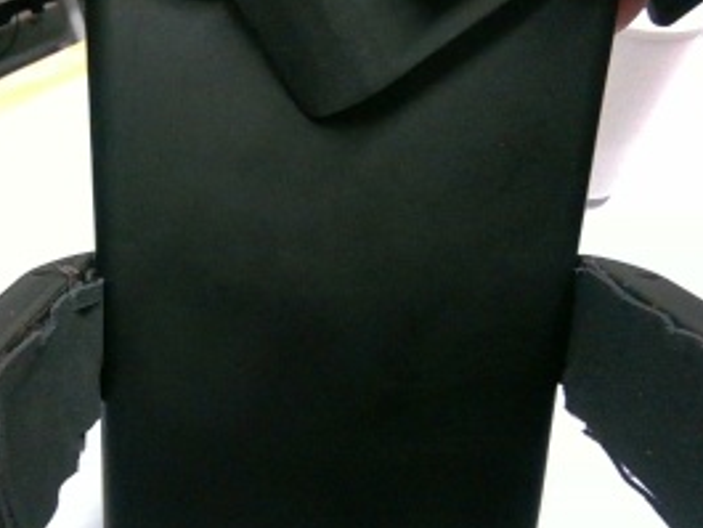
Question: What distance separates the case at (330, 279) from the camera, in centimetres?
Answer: 8.4 centimetres.

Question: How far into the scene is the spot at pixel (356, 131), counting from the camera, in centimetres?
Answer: 8.0 centimetres.

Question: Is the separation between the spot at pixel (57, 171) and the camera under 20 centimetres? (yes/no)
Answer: No.

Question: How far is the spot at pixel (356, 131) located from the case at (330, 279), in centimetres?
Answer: 2.1 centimetres.

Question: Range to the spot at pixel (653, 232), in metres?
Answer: 0.297 metres.

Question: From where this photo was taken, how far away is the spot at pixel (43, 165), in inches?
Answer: 13.1 inches.

